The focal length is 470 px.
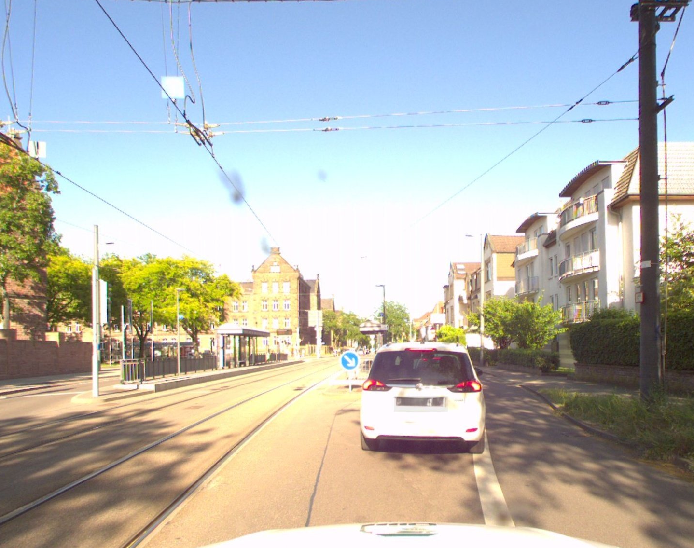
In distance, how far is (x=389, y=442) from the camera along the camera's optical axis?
6.07 meters

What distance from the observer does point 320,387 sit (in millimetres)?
18161

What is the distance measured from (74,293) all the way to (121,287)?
22.7 feet

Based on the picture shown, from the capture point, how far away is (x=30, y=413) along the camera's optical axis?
12455mm

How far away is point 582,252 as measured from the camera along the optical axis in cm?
2683

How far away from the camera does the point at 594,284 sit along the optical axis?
25453 millimetres

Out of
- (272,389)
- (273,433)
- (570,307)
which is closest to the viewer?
(273,433)

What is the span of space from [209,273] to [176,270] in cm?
500

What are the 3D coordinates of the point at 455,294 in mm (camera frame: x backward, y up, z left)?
(-65992, -3042, -15877)

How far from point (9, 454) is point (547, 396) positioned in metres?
12.5

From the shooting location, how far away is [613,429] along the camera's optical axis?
7.36 m

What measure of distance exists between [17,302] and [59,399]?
29529 mm

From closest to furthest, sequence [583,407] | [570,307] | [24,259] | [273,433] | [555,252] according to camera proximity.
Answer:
[273,433]
[583,407]
[570,307]
[555,252]
[24,259]

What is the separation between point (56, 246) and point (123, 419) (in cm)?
3118

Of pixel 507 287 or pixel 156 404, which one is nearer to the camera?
pixel 156 404

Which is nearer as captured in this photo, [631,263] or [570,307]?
[631,263]

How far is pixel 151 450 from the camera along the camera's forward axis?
7334 mm

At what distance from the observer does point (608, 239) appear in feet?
78.6

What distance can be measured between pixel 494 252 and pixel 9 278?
1609 inches

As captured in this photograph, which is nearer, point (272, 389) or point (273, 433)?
point (273, 433)

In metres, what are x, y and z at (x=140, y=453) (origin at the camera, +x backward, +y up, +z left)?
(-7.28, -2.76, 3.17)

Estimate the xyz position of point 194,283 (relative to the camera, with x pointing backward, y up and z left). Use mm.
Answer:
(-56406, -1460, 17205)

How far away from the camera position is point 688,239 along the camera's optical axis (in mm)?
17973
